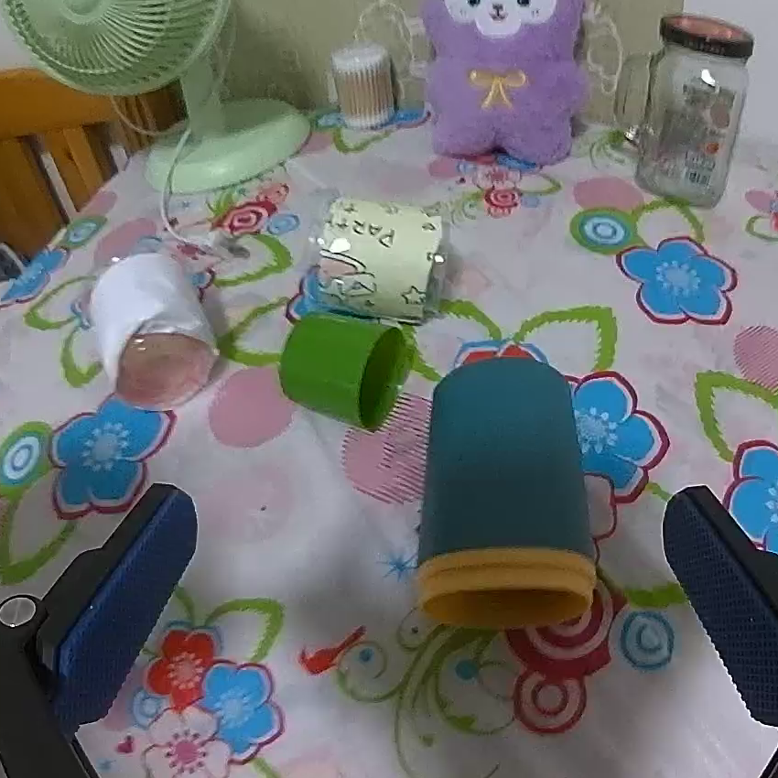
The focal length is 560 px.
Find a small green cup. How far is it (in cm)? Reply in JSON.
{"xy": [343, 366], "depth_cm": 25.7}
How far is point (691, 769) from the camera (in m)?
0.153
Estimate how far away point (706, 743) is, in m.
0.159
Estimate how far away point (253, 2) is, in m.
0.504
